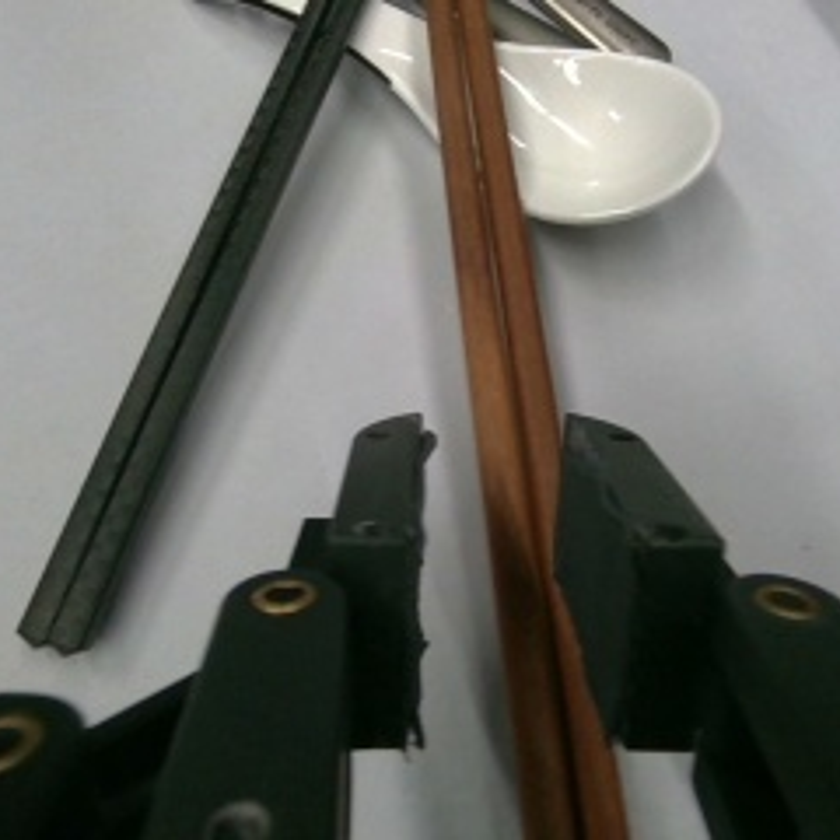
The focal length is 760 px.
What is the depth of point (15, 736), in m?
0.057
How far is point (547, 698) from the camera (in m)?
0.099
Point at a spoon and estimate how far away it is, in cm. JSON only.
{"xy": [614, 113], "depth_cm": 14.8}
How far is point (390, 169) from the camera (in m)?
0.164
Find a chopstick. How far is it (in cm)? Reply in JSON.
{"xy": [568, 768], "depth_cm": 9.8}
